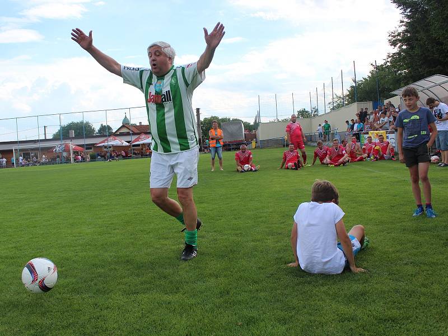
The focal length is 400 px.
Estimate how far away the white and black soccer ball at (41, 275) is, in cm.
336.1
